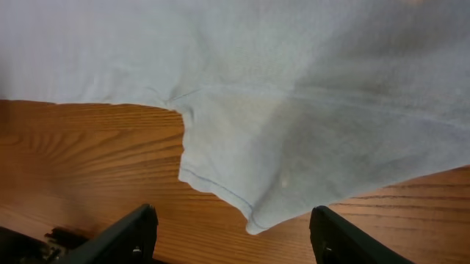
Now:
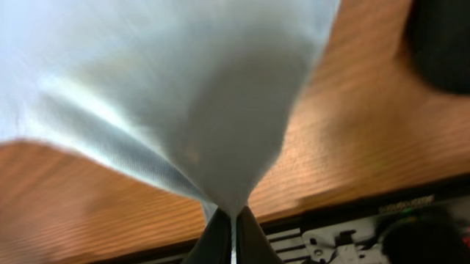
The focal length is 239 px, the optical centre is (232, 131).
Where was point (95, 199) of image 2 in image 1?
[162, 206]
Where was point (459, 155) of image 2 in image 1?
out of view
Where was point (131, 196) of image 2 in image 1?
[196, 220]
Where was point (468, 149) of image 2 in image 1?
out of view
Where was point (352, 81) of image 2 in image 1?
out of view
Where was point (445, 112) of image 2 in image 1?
out of view
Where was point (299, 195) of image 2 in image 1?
out of view
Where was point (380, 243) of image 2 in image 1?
moved
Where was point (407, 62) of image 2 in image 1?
out of view
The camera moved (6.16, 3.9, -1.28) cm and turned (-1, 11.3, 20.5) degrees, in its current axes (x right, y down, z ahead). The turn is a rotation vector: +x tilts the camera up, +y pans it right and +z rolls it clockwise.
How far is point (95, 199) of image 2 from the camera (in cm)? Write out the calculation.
In image 1: (162, 206)
Lens distortion: small
With the camera's turn undone = (162, 206) rotated by (1, -11.3, -20.5) degrees = (142, 236)
Shift in x = 142 - 95 = 47 px
Pixels from centre = 142 - 232 = -90 px
Depth = (focal length · move right - pixels from centre · move ahead) / shift = (239 · 6.16 - (-90) · (-1.28)) / 47 = (1472.24 - 115.2) / 47 = 1357.04 / 47 = 28.9 cm
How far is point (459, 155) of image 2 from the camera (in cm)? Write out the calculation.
In image 1: out of view, so can't triangulate
Depth ≈ 20.9 cm
